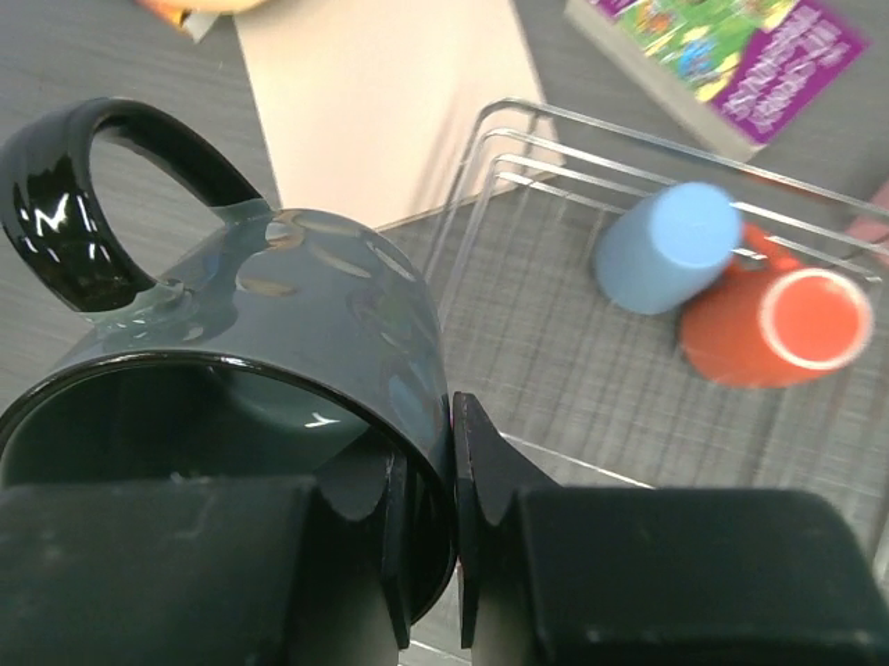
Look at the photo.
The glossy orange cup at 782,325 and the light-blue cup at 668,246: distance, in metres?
around 0.078 metres

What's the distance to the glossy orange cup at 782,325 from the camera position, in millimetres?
around 306 millimetres

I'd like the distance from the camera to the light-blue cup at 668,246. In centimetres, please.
around 31.1 centimetres

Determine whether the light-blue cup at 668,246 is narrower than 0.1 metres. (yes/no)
yes

